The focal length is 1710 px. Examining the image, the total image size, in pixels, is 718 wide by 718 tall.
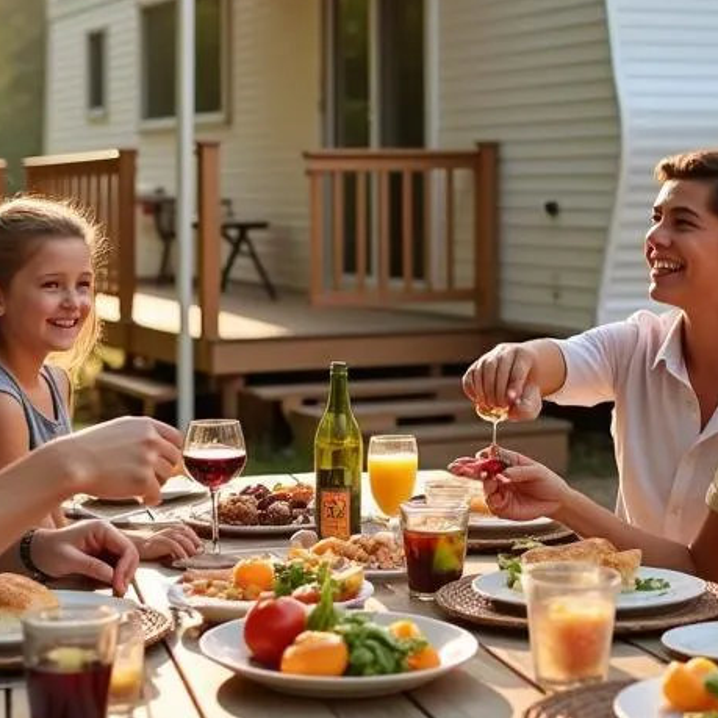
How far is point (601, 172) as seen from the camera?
29.0 feet

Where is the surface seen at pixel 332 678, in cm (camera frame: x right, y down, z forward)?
(-3, 38, 203)

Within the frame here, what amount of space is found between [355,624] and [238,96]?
38.5 feet

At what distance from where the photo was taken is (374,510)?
3381mm

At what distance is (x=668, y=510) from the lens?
3.57m

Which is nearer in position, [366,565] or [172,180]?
[366,565]

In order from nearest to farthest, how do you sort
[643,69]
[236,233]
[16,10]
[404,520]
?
[404,520] → [643,69] → [236,233] → [16,10]

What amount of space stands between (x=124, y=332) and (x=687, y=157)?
792 cm

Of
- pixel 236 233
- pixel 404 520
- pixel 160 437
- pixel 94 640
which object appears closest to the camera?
pixel 94 640

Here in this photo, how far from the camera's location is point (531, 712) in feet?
6.33

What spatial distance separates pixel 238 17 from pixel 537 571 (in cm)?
1188

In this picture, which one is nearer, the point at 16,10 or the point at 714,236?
the point at 714,236

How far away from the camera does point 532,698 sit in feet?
6.82

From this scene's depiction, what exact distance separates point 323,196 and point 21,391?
25.1 ft

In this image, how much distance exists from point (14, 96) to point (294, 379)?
22.7 metres

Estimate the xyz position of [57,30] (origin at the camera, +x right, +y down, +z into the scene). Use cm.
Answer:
(-313, -341, 1761)

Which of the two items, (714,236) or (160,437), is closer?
(160,437)

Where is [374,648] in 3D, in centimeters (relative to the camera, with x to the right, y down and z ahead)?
(2, 35, 208)

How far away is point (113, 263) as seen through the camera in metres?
12.0

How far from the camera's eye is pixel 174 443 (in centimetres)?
226

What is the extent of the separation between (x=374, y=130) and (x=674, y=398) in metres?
8.03

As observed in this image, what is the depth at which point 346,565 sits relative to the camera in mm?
2683

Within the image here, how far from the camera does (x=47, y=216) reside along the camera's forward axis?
354 cm
